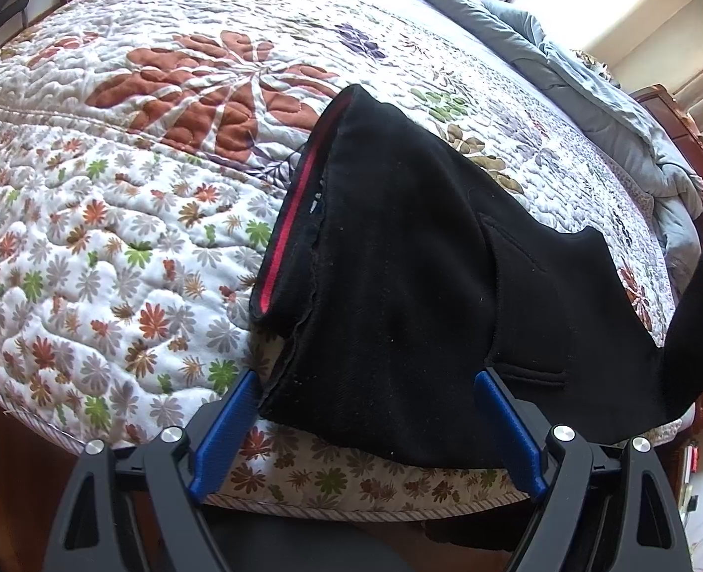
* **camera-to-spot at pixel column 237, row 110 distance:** 161 millimeters
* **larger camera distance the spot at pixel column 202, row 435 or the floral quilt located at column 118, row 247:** the floral quilt located at column 118, row 247
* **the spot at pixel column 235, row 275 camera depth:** 126 millimeters
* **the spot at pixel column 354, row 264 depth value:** 106 millimeters
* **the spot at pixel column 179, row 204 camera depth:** 126 millimeters
